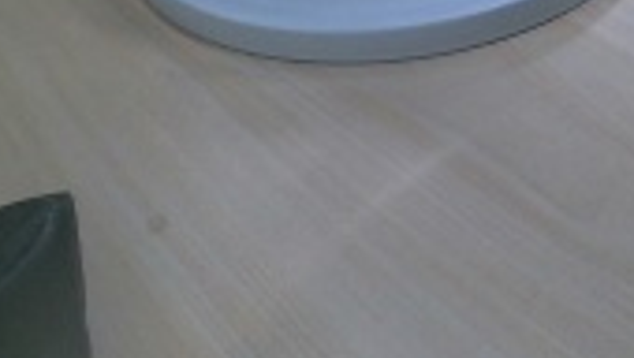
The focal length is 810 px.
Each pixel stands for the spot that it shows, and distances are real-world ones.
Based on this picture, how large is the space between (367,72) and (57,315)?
0.177 metres

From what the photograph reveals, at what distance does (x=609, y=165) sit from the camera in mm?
212

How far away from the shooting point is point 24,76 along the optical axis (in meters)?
0.279

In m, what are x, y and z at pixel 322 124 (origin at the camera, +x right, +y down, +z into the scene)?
(0.002, -0.016, 0.240)

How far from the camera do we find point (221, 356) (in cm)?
19.2

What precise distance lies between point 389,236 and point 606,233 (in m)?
0.054

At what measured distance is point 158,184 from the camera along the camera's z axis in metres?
0.234

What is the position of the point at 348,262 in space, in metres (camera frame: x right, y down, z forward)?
(0.008, 0.021, 0.205)

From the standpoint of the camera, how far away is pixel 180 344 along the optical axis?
19.6 cm

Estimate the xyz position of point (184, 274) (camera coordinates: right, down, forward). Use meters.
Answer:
(-0.033, 0.024, 0.211)

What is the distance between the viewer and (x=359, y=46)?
25.2 cm

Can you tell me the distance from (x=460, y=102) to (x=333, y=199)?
0.050 metres

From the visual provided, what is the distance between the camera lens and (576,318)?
183 mm

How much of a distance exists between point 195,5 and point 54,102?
2.18 inches

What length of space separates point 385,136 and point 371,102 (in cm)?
1.6

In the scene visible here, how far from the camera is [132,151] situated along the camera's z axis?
0.806 ft

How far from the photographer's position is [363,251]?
8.12 inches
